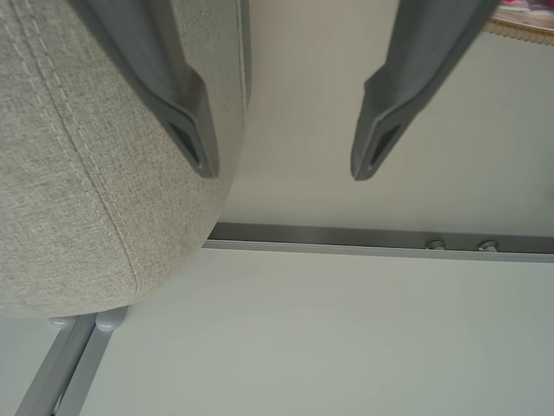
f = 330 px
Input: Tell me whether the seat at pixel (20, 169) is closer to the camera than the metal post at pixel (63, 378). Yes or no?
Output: yes
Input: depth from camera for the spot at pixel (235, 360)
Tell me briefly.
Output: Close to 45.9 cm.
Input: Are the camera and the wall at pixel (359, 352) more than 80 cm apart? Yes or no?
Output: no
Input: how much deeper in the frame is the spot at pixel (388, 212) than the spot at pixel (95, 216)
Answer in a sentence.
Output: The spot at pixel (388, 212) is 42.7 cm farther back.
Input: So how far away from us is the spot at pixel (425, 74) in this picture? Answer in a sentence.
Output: The camera is 6.8 cm from the spot at pixel (425, 74).
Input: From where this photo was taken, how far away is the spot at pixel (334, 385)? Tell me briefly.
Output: Close to 43.2 cm.
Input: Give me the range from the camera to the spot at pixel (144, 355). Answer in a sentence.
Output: That's 46.5 cm.
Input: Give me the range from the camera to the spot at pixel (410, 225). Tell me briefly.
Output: Looks like 62.8 cm.
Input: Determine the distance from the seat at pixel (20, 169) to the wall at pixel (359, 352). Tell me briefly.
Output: roughly 44.3 cm
